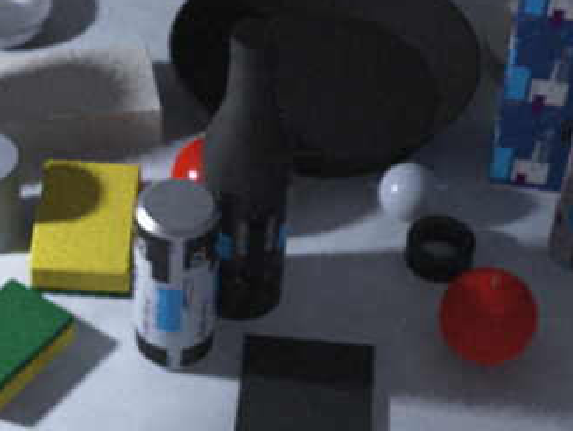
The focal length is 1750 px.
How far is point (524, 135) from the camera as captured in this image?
50.07 inches

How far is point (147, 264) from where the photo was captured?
3.604ft

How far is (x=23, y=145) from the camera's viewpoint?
4.238ft

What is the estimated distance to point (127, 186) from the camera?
1244mm

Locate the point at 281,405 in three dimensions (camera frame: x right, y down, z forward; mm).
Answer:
(-3, 124, 1144)

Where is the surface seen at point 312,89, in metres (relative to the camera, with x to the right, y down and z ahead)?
(0.021, -0.098, 1.366)

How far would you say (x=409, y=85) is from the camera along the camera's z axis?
1.38 metres

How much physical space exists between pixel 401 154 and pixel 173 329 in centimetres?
25.0

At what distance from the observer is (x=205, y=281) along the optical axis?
3.650ft

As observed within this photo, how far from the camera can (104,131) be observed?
4.258 feet

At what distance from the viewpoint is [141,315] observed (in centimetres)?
113.9

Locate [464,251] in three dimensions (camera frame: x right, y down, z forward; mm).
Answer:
(125, 25, 1234)

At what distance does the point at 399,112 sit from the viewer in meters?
1.35
